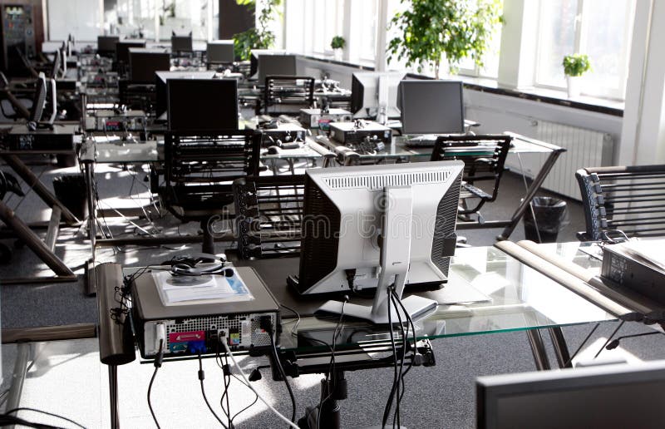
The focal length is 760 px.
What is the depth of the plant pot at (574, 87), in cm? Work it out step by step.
Edges: (573, 76), (574, 97)
Actual size ≈ 18.6 cm
Apparent size = √((574 − 573)² + (97 − 76)²) = 21 px
Depth = focal length × actual size / apparent size = 760 × 18.6 / 21 = 673.1 cm
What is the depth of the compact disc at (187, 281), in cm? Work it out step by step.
Edges: (165, 281), (212, 281)
Actual size ≈ 12.8 cm
Apparent size = 212 − 165 = 47 px
Depth = focal length × actual size / apparent size = 760 × 12.8 / 47 = 207.0 cm
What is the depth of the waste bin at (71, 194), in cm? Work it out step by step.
Edges: (78, 174), (78, 219)
Actual size ≈ 34.7 cm
Apparent size = 219 − 174 = 45 px
Depth = focal length × actual size / apparent size = 760 × 34.7 / 45 = 586.0 cm
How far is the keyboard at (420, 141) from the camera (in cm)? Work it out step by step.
Edges: (403, 141), (436, 140)
Actual size ≈ 22.0 cm
Apparent size = √((436 − 403)² + (141 − 140)²) = 33 px
Depth = focal length × actual size / apparent size = 760 × 22.0 / 33 = 506.7 cm
